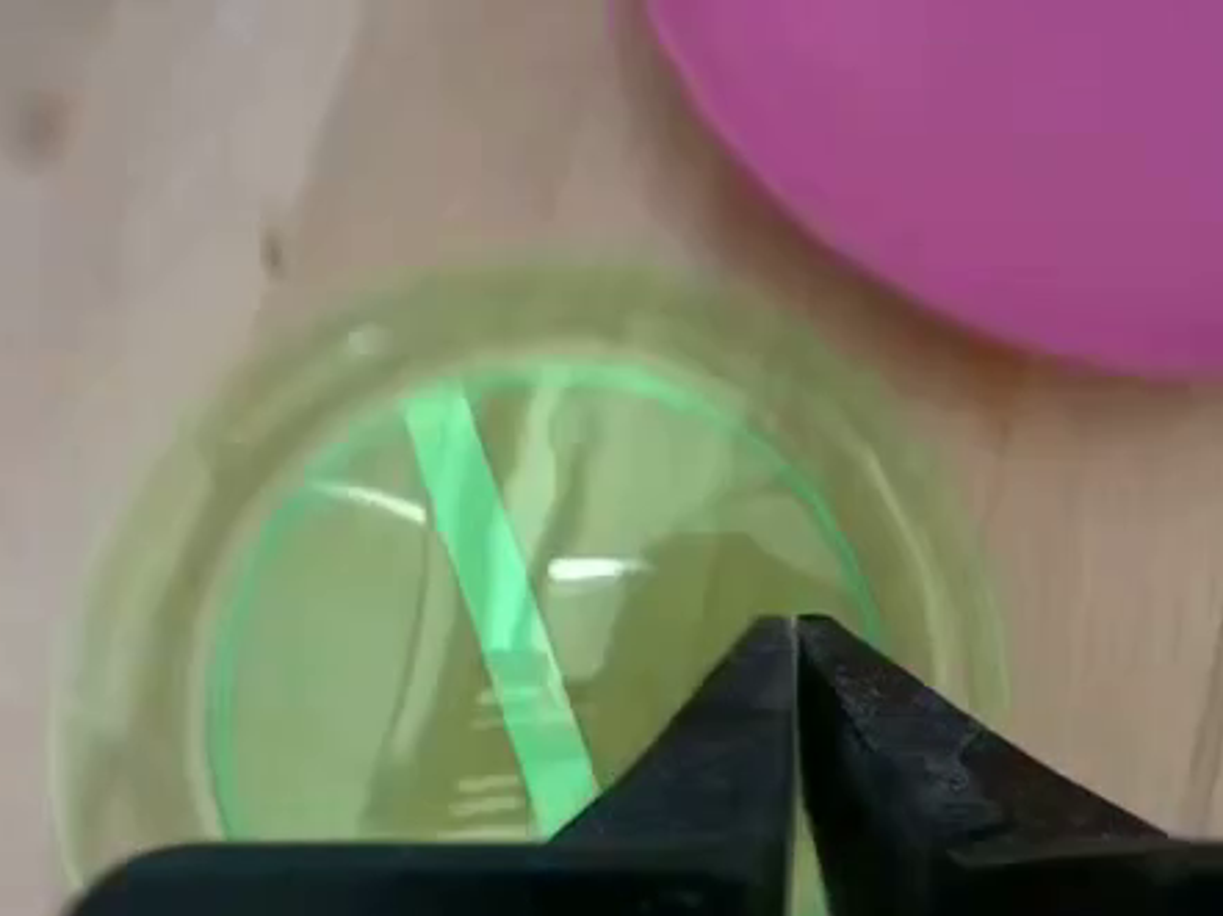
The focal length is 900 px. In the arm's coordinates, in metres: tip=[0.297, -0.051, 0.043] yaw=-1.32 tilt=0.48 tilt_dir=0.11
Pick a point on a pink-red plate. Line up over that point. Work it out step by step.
Pink-red plate: at (1180, 184)
Going straight down, the gripper lands at: (749, 652)
Gap right in the picture ≈ 0.076 m
Gap up in the picture ≈ 0.082 m
Picture right, in the arm's axes = (cos(yaw), sin(yaw)) = (cos(-1.32), sin(-1.32)) = (0.248, -0.969)
Picture up, in the arm's axes = (-sin(yaw), cos(yaw)) = (0.969, 0.248)
Move = gap right · picture right + gap up · picture up = 0.076 · (0.248, -0.969) + 0.082 · (0.969, 0.248) = (0.098, -0.053) m
Goal = tip + move = (0.297, -0.051) + (0.098, -0.053) = (0.395, -0.104) m
Length of the move = √(0.098² + (-0.053)²) = 0.111 m
Lined up already (within 0.02 m)? 0.111 ≥ 0.02, so no
